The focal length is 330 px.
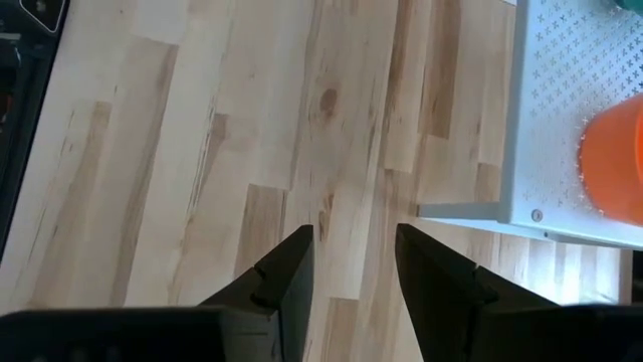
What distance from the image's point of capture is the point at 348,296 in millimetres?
342

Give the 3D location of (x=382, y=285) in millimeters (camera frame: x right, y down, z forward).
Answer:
(60, 112, 354)

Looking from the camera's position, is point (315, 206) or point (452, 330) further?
point (315, 206)

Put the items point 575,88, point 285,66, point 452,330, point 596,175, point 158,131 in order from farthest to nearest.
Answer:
point 285,66, point 158,131, point 575,88, point 596,175, point 452,330

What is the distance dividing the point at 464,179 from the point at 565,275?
0.641ft

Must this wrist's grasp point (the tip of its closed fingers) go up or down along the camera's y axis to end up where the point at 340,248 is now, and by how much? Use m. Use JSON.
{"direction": "down", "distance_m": 0.052}

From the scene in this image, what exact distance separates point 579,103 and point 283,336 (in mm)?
311

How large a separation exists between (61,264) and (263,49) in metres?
0.270

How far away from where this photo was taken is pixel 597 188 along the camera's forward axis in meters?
0.246

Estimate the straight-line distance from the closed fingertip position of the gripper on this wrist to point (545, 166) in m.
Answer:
0.213

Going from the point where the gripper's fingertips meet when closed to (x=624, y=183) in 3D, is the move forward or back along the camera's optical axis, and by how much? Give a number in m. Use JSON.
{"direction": "forward", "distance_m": 0.115}

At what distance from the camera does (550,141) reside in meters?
0.253

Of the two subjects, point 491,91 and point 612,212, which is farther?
point 491,91

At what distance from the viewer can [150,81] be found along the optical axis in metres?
0.306

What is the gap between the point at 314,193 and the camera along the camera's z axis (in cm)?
34.1

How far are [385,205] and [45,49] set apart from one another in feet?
1.147

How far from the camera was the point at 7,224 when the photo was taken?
0.265 m

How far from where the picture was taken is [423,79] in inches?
15.29

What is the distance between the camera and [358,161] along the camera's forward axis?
357 mm

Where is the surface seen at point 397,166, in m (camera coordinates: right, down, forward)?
(0.079, -0.017, 0.370)

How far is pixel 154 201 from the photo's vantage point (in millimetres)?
299

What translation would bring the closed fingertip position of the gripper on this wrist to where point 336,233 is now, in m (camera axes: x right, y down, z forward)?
(-0.001, 0.036, 0.234)

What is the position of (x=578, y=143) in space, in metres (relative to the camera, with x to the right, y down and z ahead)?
(0.203, -0.031, 0.261)

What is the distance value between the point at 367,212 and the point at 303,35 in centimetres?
20.3

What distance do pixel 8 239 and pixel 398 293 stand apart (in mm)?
360

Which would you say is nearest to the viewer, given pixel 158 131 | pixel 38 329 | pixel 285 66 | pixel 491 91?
pixel 38 329
